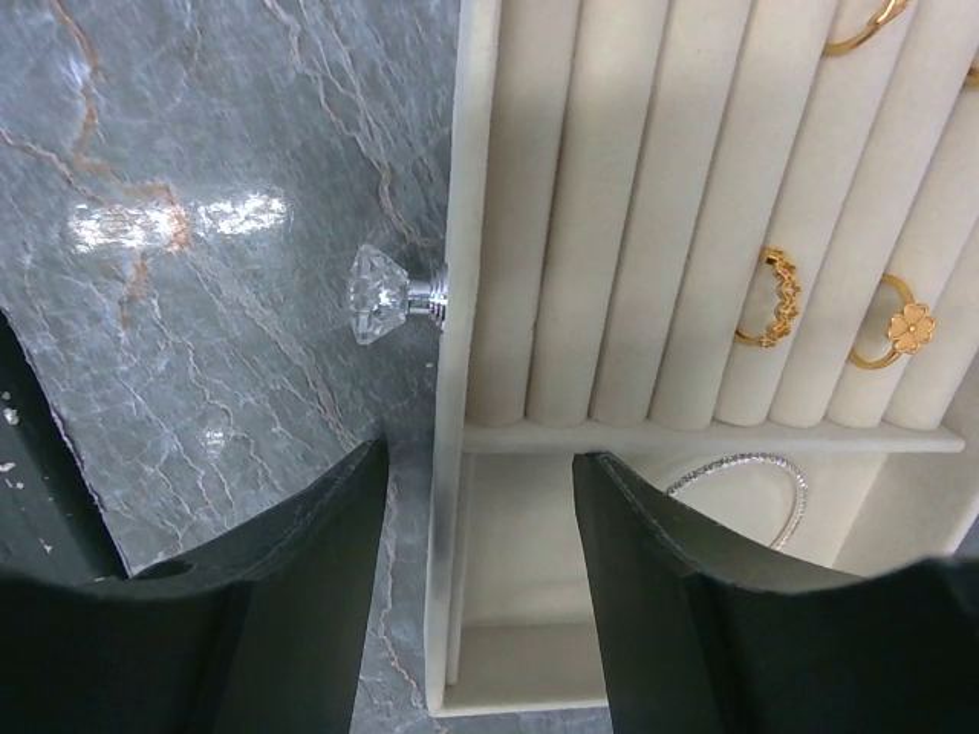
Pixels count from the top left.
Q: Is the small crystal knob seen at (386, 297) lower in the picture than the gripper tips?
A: No
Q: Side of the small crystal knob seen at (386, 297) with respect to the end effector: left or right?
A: Left
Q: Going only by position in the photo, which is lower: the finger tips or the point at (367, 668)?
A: The point at (367, 668)
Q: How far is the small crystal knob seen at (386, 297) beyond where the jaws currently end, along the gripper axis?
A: 16 millimeters
